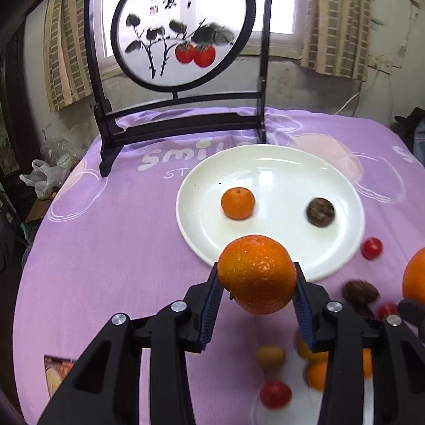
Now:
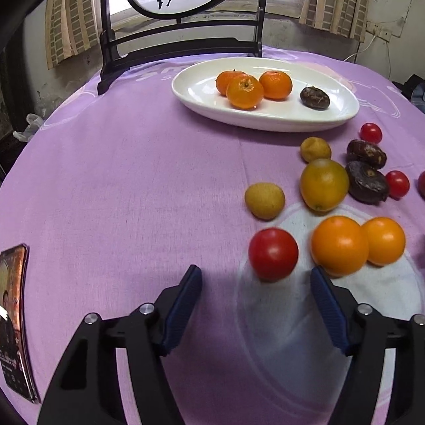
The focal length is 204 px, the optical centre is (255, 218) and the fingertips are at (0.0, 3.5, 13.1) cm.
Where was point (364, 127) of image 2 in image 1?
[367, 244]
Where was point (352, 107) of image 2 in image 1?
[358, 225]
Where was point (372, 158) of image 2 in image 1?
[365, 303]
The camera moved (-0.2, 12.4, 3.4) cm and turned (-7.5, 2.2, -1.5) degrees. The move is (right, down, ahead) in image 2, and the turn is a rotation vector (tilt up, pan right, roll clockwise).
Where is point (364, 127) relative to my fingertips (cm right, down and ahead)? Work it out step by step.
In image 1: (367, 244)
Lens distortion: too large to triangulate
Estimated depth ≈ 21.5 cm
Right of the camera ≈ 13.9 cm
Down from the camera ≈ -11.5 cm
From the fingertips = (right, down, depth) − fingertips = (13.9, -11.5, 21.5) − (0.0, 3.5, 13.1) = (13.9, -15.0, 8.4) cm
Would closing now pinch that exact spot? no
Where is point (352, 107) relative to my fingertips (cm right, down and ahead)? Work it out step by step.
In image 1: (358, 225)
Lens distortion: too large to triangulate
Estimated depth ≈ 21.4 cm
Right of the camera ≈ 12.6 cm
Down from the camera ≈ -14.3 cm
From the fingertips = (right, down, depth) − fingertips = (12.6, -14.3, 21.4) − (0.0, 3.5, 13.1) = (12.6, -17.8, 8.3) cm
Would closing now pinch that exact spot? no
